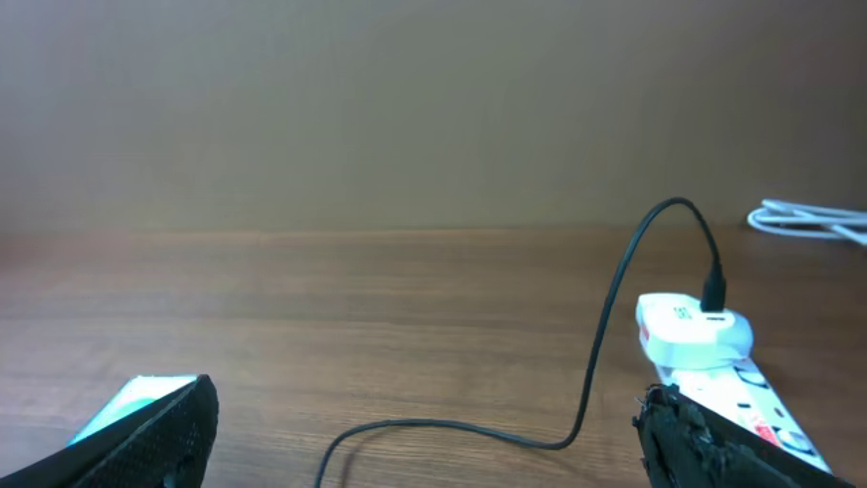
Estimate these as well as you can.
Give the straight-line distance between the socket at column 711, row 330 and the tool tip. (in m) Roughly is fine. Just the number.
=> 0.30
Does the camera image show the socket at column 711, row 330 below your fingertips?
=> no
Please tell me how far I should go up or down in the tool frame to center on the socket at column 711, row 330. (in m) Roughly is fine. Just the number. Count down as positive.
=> 0.11
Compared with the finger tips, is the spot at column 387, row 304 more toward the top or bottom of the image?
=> top
